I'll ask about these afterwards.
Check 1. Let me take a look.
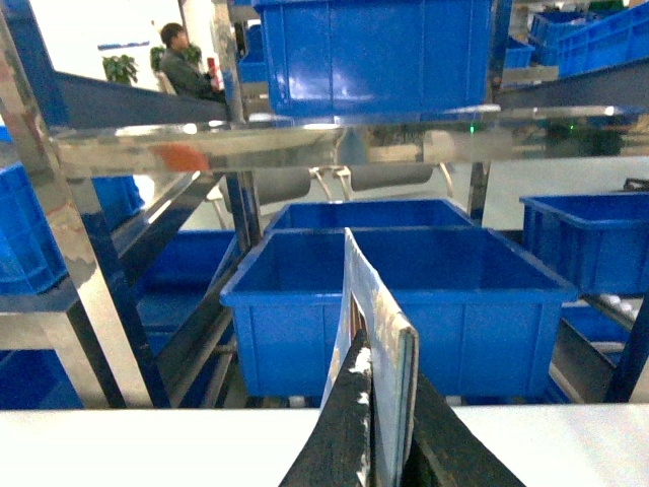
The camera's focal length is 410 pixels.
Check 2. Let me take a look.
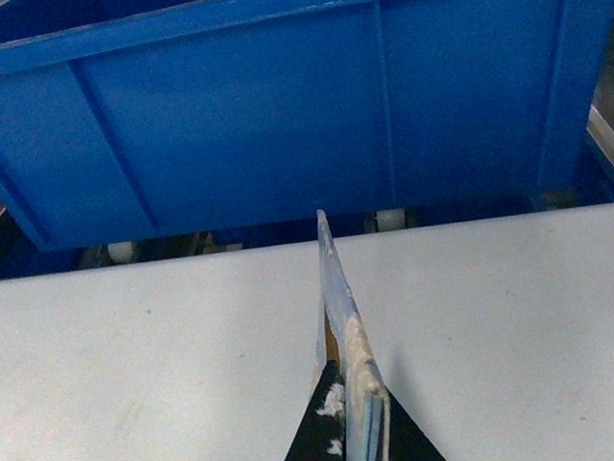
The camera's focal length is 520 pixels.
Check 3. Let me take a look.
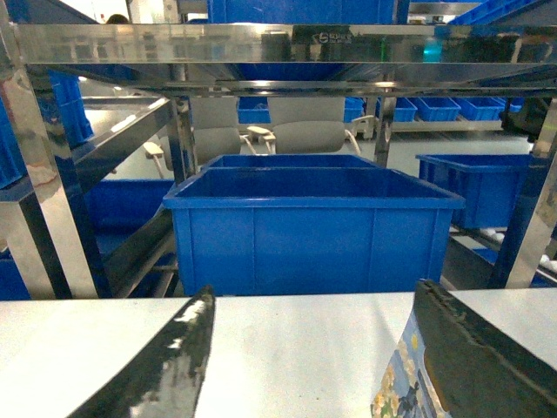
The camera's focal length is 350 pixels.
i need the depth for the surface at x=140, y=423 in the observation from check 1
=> Close to 0.504 meters.
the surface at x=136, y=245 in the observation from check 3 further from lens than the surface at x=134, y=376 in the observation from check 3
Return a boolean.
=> true
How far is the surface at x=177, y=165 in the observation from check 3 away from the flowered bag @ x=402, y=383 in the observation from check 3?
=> Approximately 1.037 meters.
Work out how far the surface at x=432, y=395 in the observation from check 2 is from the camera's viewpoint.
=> Close to 0.246 meters.
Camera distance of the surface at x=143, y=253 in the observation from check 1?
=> Its depth is about 0.651 meters.
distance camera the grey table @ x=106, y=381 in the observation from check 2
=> Somewhere near 0.285 meters.
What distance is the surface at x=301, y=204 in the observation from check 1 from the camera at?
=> Estimated at 1.161 meters.
